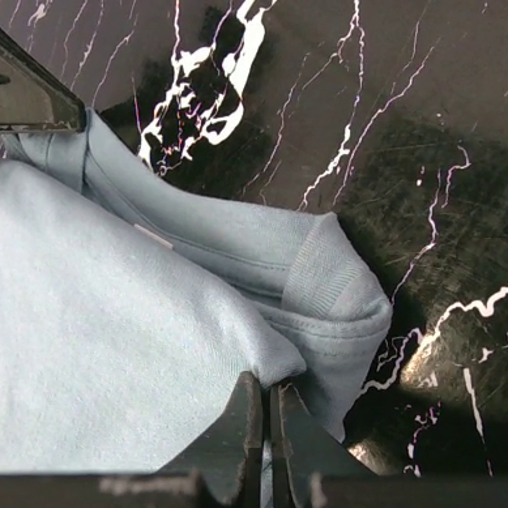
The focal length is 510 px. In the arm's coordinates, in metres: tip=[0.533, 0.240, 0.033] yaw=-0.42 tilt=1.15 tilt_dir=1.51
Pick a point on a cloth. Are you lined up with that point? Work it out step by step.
Cloth: at (101, 301)
Where the gripper would land if lowered vertically: (307, 386)
Offset right in the picture ≈ -0.073 m
Offset up in the picture ≈ 0.032 m
Picture right, in the arm's axes = (cos(yaw), sin(yaw)) = (cos(-0.42), sin(-0.42)) = (0.913, -0.408)
Picture up, in the arm's axes = (-sin(yaw), cos(yaw)) = (0.408, 0.913)
Move = offset right · picture right + offset up · picture up = -0.073 · (0.913, -0.408) + 0.032 · (0.408, 0.913) = (-0.054, 0.059) m
Goal = tip + move = (0.533, 0.240) + (-0.054, 0.059) = (0.479, 0.299) m
Distance to move = √((-0.054)² + 0.059²) = 0.080 m
Lined up (within 0.02 m)? 0.080 ≥ 0.02, so no
